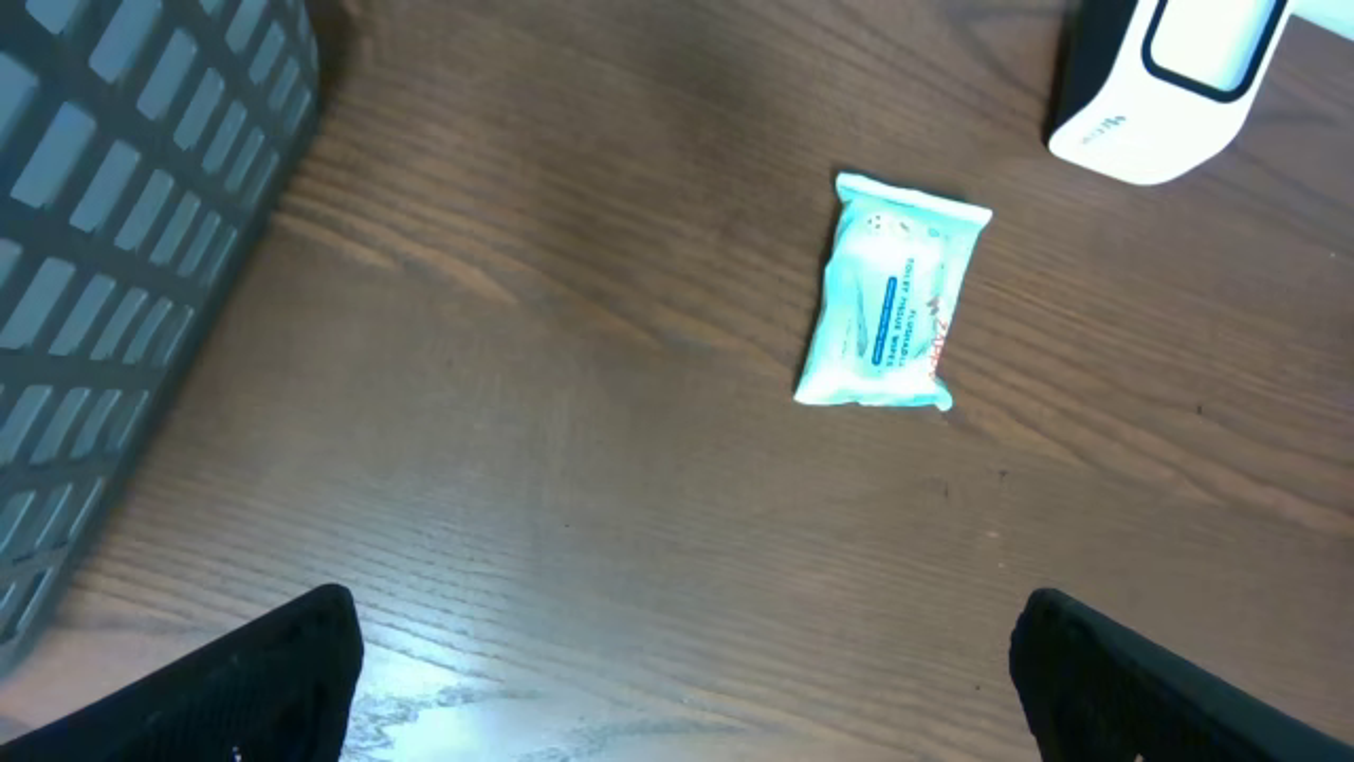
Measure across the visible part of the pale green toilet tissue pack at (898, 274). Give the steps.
Actual size ≈ 12.1 cm
Endpoints: (873, 406), (915, 192)
Size in the image = √((915 - 873)² + (406 - 192)²) = 218 px
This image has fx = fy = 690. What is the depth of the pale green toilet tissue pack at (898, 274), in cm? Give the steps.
Depth = focal length · actual size / size in the image = 690 · 12.1 / 218 = 38.3 cm
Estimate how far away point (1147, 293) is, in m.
0.440
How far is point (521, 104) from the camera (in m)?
0.359
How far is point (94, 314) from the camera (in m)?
0.206
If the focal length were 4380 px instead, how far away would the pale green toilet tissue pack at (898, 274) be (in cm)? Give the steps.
Depth = focal length · actual size / size in the image = 4380 · 12.1 / 218 = 243.1 cm
